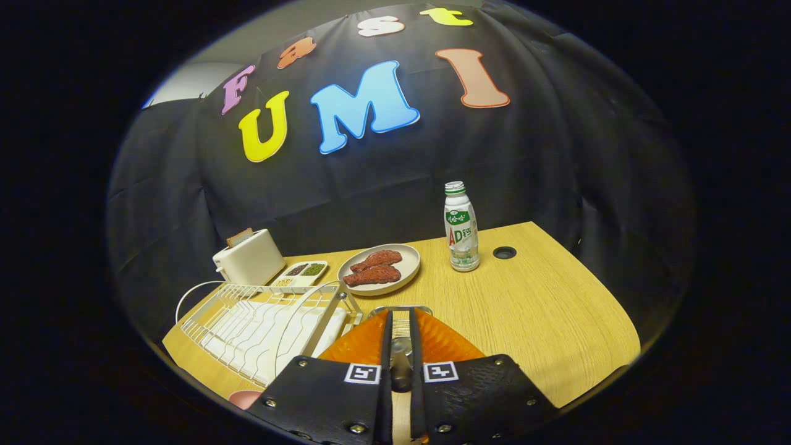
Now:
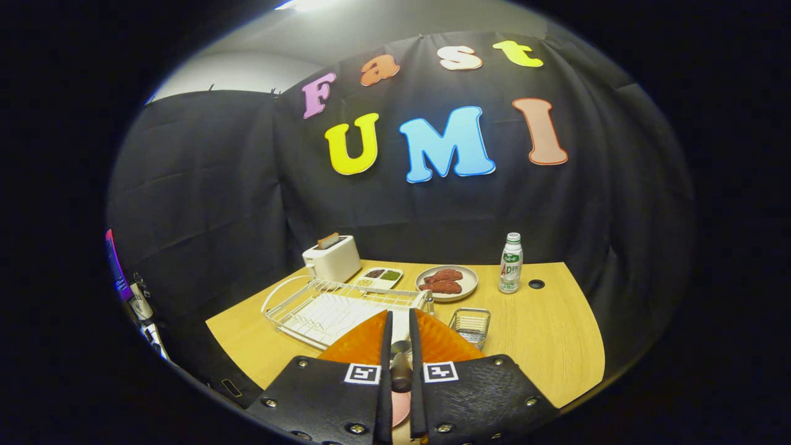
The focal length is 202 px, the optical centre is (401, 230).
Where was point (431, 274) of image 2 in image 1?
[360, 260]
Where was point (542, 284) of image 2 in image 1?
[513, 252]
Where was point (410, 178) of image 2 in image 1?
[324, 149]
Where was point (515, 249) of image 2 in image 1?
[460, 203]
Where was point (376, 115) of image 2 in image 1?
[286, 92]
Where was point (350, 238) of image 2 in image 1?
[263, 232]
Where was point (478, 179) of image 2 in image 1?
[402, 135]
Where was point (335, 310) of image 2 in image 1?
[249, 321]
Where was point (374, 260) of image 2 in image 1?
[300, 255]
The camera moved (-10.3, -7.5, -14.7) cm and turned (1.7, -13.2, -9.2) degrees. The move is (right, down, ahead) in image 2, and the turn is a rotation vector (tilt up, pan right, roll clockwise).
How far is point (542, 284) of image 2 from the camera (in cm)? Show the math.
Match in image 1: (513, 252)
Lens distortion: too large to triangulate
Depth by eye ≈ 48.4 cm
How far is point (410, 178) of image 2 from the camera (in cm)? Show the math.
Match in image 1: (324, 149)
Lens distortion: too large to triangulate
Depth by eye ≈ 75.8 cm
